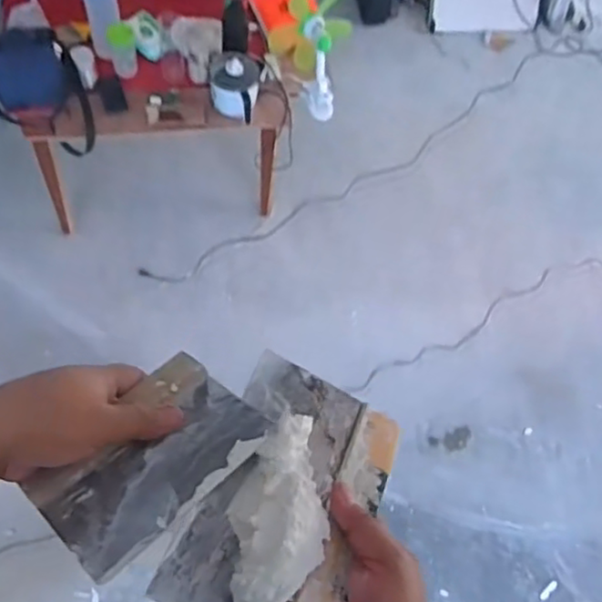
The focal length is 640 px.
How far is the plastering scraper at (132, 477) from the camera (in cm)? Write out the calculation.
Edge pixels: (58, 537), (229, 390)
Actual size ≈ 15.1 cm
Size in the image = √((229 − 58)² + (537 − 390)²) = 225 px
Distance from the camera = focal length × actual size ÷ size in the image = 640 × 15.1 ÷ 225 = 43.0 cm
